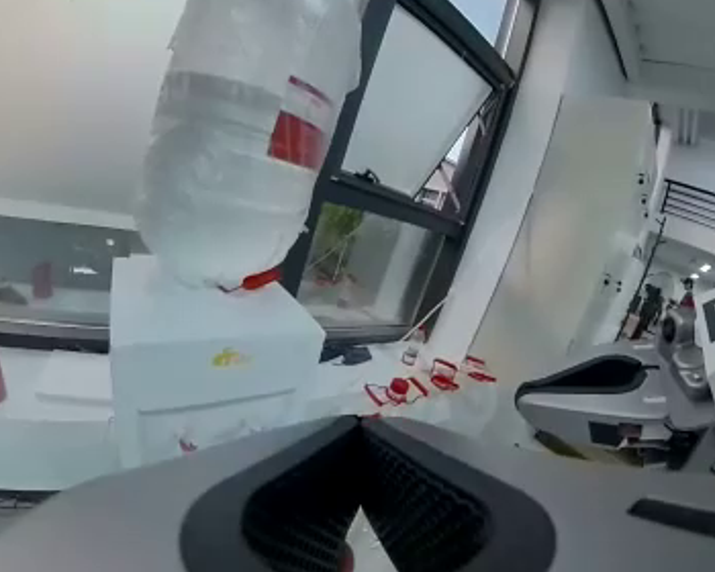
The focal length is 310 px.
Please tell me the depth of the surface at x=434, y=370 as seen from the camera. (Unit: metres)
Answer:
1.219 m
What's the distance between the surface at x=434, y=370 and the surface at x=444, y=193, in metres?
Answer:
0.950 m
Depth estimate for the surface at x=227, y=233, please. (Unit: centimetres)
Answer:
36.4 cm
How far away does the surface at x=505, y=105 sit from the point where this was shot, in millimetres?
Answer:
1378 mm
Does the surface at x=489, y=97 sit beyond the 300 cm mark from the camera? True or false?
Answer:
False
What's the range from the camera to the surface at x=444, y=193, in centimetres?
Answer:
159.6 cm
